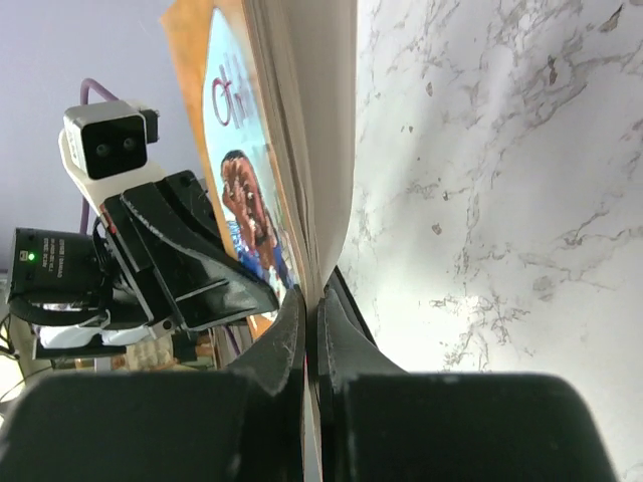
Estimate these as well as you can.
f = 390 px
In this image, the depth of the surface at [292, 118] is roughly 10.9 cm.
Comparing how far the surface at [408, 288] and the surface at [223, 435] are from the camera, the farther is the surface at [408, 288].
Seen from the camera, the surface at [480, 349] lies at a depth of 24.9 cm.
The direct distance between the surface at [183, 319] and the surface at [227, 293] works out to 3.6 cm.
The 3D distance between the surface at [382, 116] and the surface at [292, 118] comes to 26.7 cm.
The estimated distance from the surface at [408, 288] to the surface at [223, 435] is 30.3 cm.
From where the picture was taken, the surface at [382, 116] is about 35.5 cm away.
